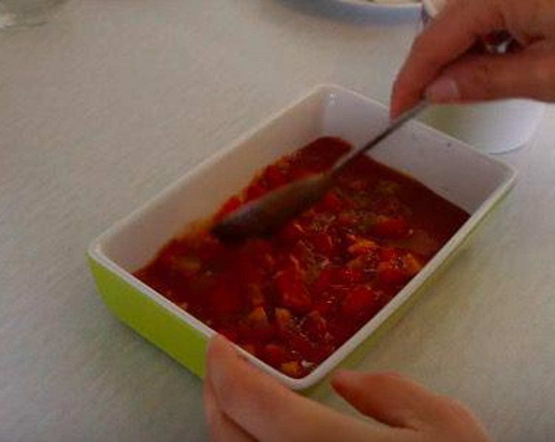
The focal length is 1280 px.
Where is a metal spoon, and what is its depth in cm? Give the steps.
Position in the image: (294, 194)
Edge pixels: (221, 239), (425, 106)
Apparent span = √((425 − 221)² + (239 − 106)²) = 244 px
Physical span ≈ 12.4 cm
Depth = focal length × physical span ÷ apparent span = 1280 × 12.4 ÷ 244 = 65.0 cm
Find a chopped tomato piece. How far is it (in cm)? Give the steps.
Position in the image: (293, 290)
Edge pixels: (283, 270), (303, 311)
Apparent span = √((303 − 283)² + (311 − 270)²) = 46 px
Physical span ≈ 2.2 cm
Depth = focal length × physical span ÷ apparent span = 1280 × 2.2 ÷ 46 = 61.2 cm
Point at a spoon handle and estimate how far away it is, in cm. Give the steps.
Position in the image: (380, 135)
Edge pixels: (330, 172), (426, 102)
Apparent span = √((426 − 330)² + (172 − 102)²) = 119 px
Physical span ≈ 6.2 cm
Depth = focal length × physical span ÷ apparent span = 1280 × 6.2 ÷ 119 = 66.7 cm
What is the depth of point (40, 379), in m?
0.61
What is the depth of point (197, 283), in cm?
63.0
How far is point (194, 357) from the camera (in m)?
0.59
